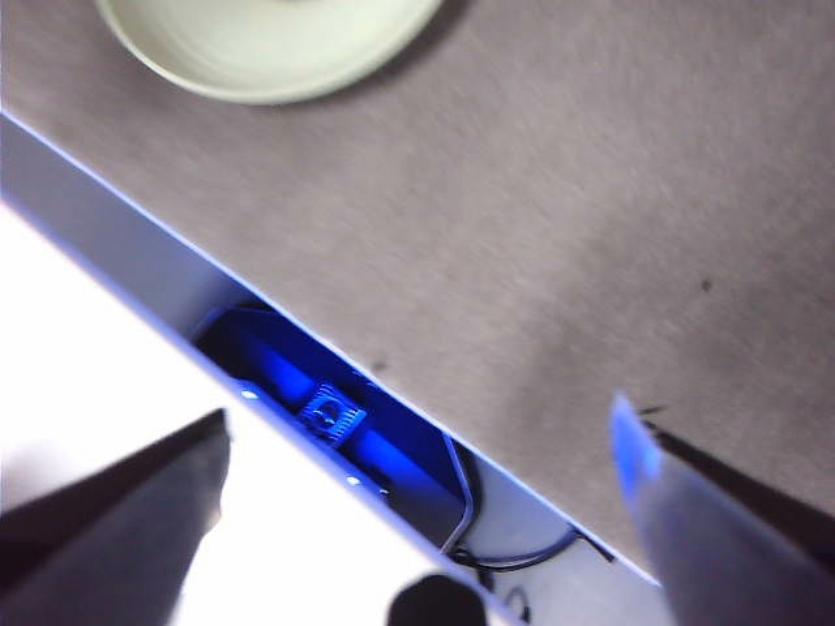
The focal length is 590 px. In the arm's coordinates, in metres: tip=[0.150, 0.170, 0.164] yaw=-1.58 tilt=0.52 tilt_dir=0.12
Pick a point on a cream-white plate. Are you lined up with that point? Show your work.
Cream-white plate: at (236, 51)
Where the gripper would land: (447, 410)
Error right in the image: about -0.113 m
Error up in the image: about 0.187 m
Image right, in the arm's axes = (cos(yaw), sin(yaw)) = (cos(-1.58), sin(-1.58)) = (-0.009, -1.000)
Image up, in the arm's axes = (-sin(yaw), cos(yaw)) = (1.000, -0.009)
Move = error right * image right + error up * image up = -0.113 * (-0.009, -1.000) + 0.187 * (1.000, -0.009) = (0.188, 0.111) m
Target = tip + move = (0.150, 0.170) + (0.188, 0.111) = (0.338, 0.281) m
Distance to move = sqrt(0.188^2 + 0.111^2) = 0.218 m
Lined up (within 0.02 m)? 0.218 >= 0.02, so no
